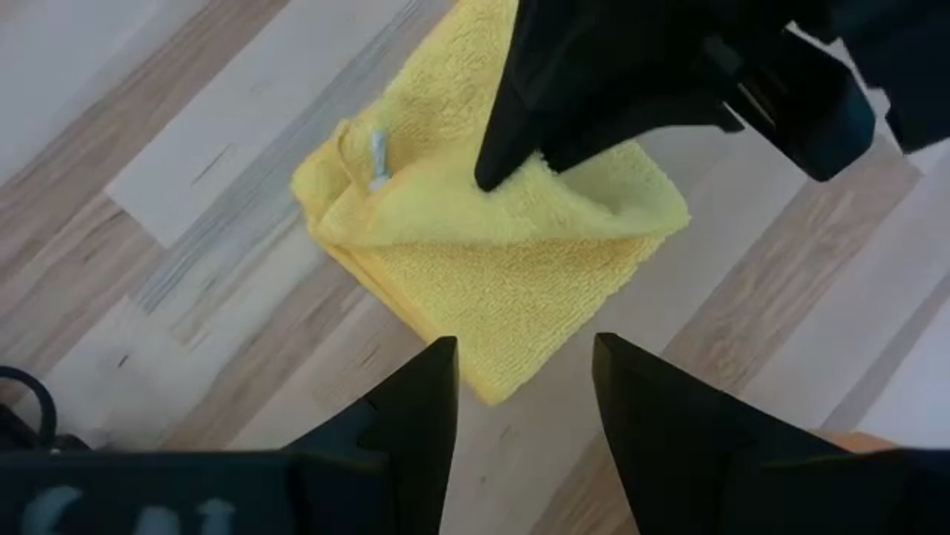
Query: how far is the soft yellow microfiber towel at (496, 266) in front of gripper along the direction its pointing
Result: 11.6 centimeters.
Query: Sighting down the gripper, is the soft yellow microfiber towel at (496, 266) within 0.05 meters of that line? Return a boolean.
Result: True
